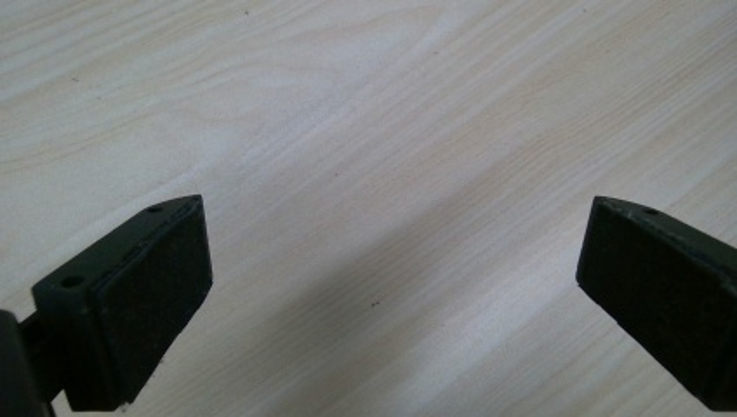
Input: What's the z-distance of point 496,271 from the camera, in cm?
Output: 15.1 cm
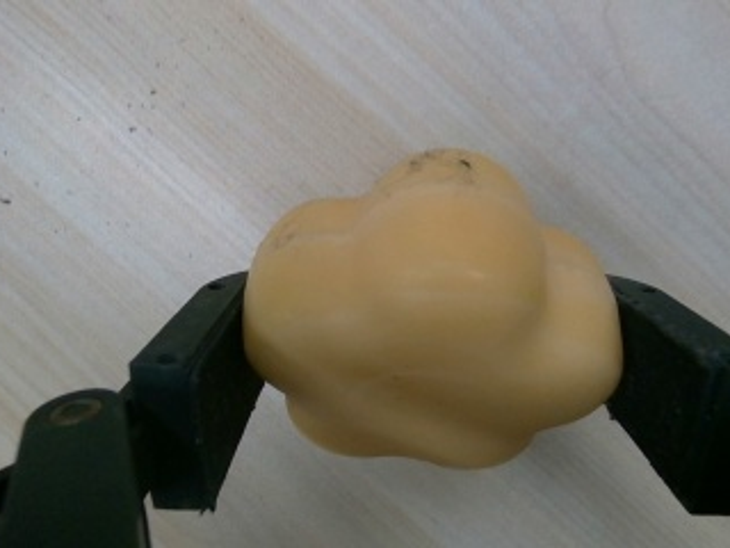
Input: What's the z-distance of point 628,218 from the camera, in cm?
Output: 12.8 cm
